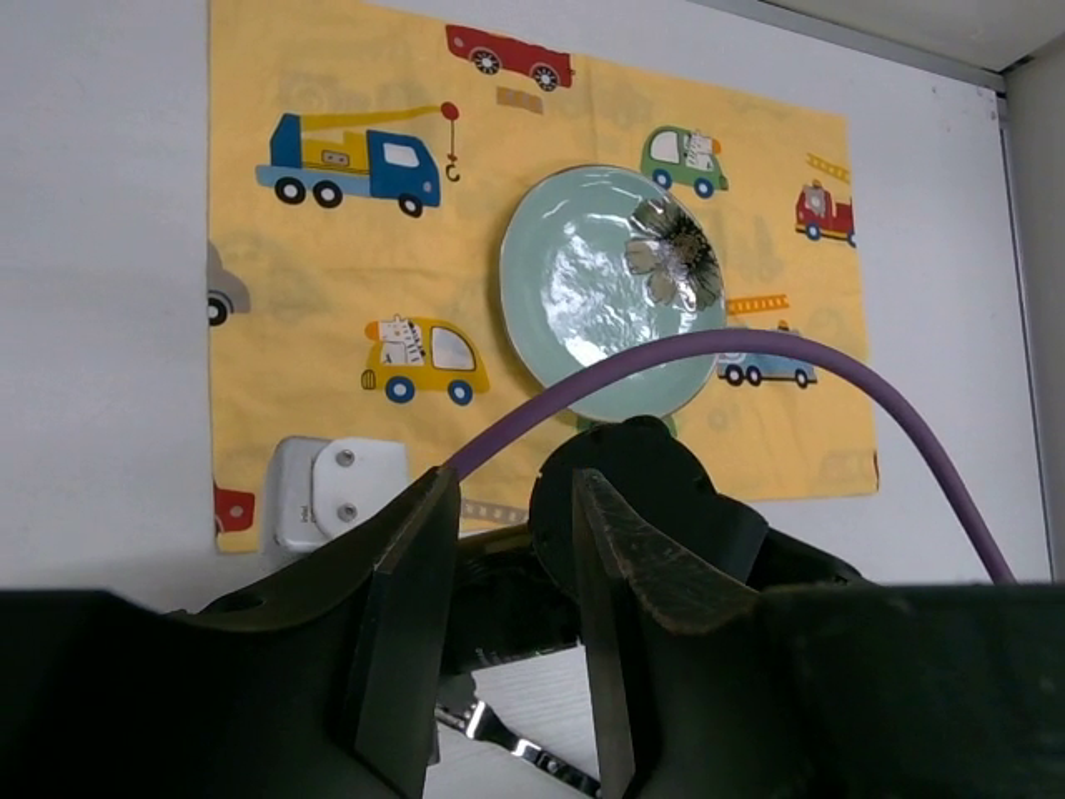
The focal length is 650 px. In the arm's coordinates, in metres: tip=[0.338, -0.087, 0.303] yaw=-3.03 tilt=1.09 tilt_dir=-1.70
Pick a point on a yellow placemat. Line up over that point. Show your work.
Yellow placemat: at (353, 303)
Where the gripper would land: (342, 495)
Error right in the picture: about 0.003 m
Error up in the picture: about 0.125 m
Picture right, in the arm's axes = (cos(yaw), sin(yaw)) = (cos(-3.03), sin(-3.03)) = (-0.994, -0.111)
Picture up, in the arm's axes = (-sin(yaw), cos(yaw)) = (0.111, -0.994)
Move = error right * picture right + error up * picture up = 0.003 * (-0.994, -0.111) + 0.125 * (0.111, -0.994) = (0.011, -0.125) m
Target = tip + move = (0.338, -0.087) + (0.011, -0.125) = (0.349, -0.212) m
Length of the move = sqrt(0.011^2 + (-0.125)^2) = 0.125 m
Already lined up (within 0.02 m)? 0.125 >= 0.02, so no
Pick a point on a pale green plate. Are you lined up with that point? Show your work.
Pale green plate: at (574, 307)
Where the gripper would land: (342, 495)
Error right in the picture: about 0.164 m
Error up in the picture: about 0.140 m
Picture right, in the arm's axes = (cos(yaw), sin(yaw)) = (cos(-3.03), sin(-3.03)) = (-0.994, -0.111)
Picture up, in the arm's axes = (-sin(yaw), cos(yaw)) = (0.111, -0.994)
Move = error right * picture right + error up * picture up = 0.164 * (-0.994, -0.111) + 0.140 * (0.111, -0.994) = (-0.147, -0.157) m
Target = tip + move = (0.338, -0.087) + (-0.147, -0.157) = (0.191, -0.244) m
Length of the move = sqrt((-0.147)^2 + (-0.157)^2) = 0.215 m
Lined up (within 0.02 m)? 0.215 >= 0.02, so no
